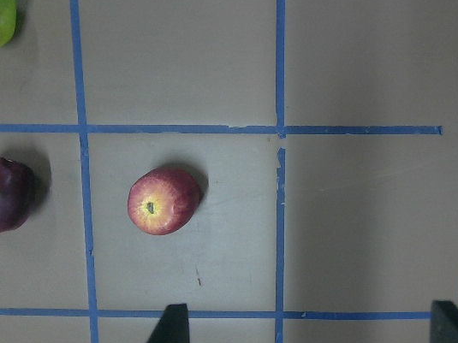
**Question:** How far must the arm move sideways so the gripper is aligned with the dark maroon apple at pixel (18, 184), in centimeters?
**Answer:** 30.2 centimeters to the left

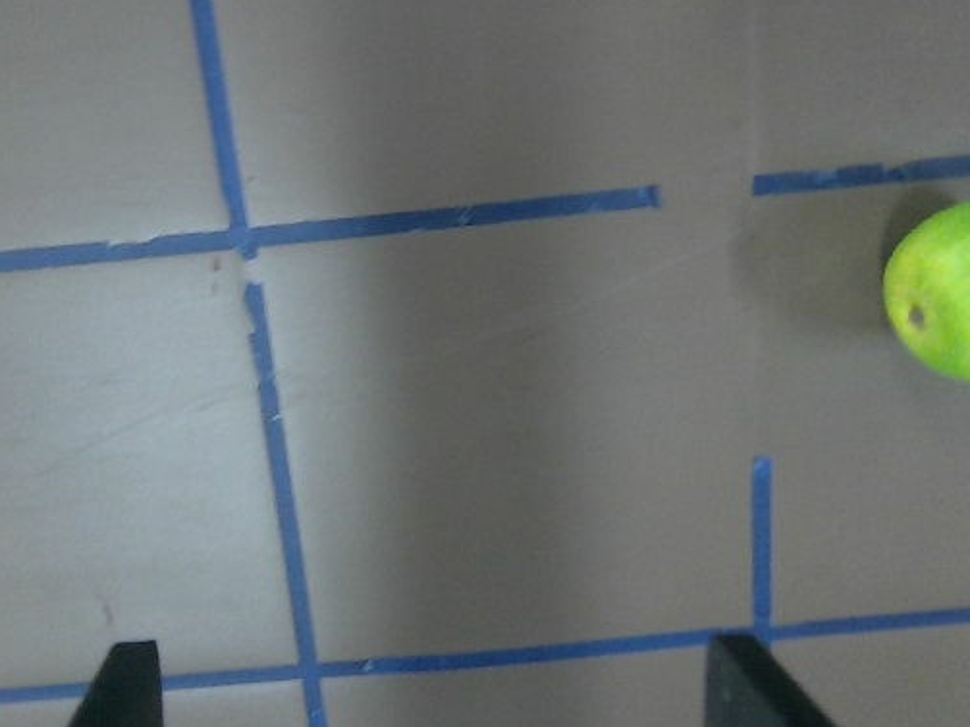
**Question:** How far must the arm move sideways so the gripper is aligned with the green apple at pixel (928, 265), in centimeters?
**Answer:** 22.6 centimeters to the right

